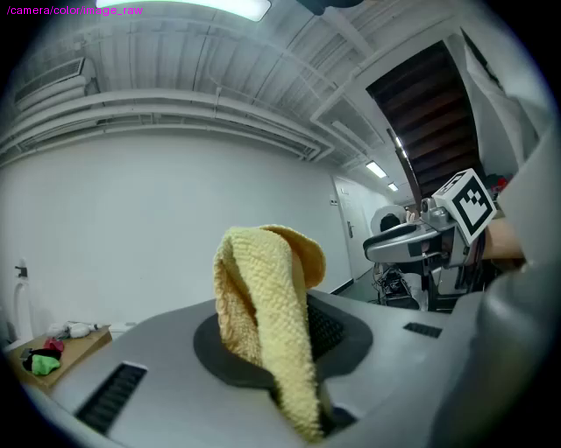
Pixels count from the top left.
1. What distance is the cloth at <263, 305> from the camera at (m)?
~0.06 m.
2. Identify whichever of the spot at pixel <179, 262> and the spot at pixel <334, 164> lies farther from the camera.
The spot at pixel <334, 164>.
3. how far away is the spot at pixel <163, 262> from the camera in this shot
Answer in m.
~0.88 m.
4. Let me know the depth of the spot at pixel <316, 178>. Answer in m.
~2.23 m.
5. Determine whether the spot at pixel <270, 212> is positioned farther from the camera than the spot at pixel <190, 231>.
Yep.
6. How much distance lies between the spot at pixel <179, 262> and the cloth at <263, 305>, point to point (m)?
~1.27 m.
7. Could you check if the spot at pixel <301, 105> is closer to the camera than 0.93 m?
Nope.
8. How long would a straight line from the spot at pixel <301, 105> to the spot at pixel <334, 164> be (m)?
~1.59 m.
